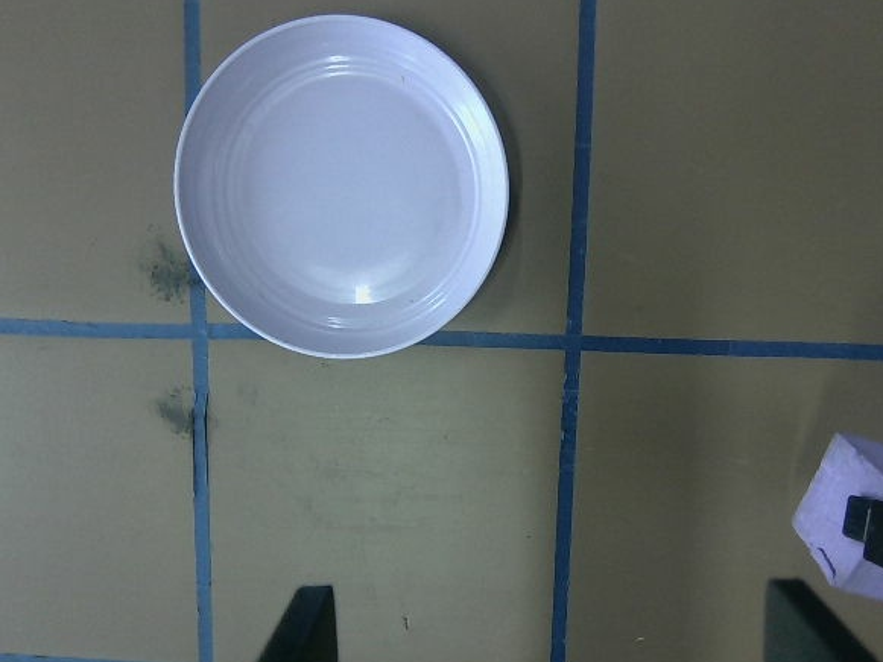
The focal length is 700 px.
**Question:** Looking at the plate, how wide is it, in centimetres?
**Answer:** roughly 19.8 centimeters

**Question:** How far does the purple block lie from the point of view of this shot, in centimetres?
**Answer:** roughly 37.9 centimeters

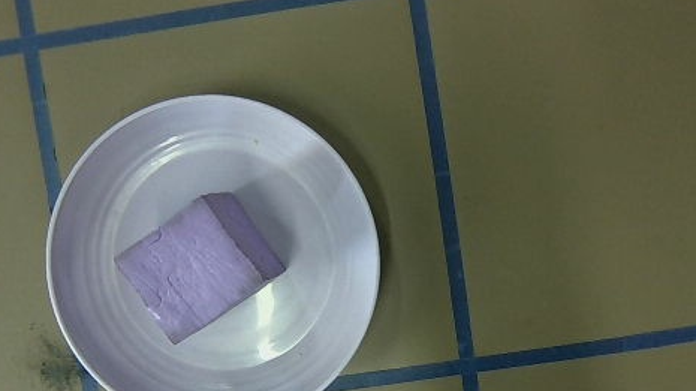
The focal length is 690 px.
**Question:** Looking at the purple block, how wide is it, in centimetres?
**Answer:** roughly 7.8 centimeters

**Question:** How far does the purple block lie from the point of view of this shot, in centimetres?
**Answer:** roughly 39.2 centimeters

